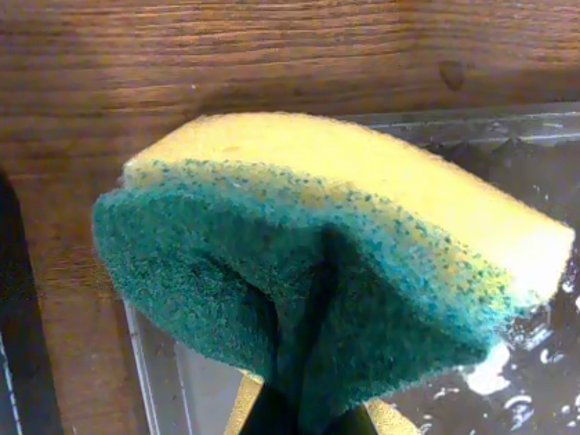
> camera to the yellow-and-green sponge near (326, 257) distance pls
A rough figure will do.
7 centimeters.
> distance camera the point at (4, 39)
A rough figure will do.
17 centimeters.
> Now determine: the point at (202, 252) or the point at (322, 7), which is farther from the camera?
The point at (322, 7).
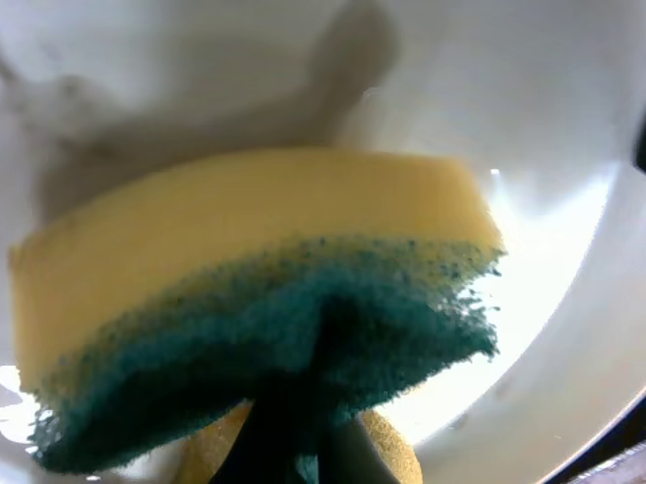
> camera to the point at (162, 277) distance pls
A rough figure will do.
8 centimeters.
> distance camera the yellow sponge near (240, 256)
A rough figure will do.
8 centimeters.
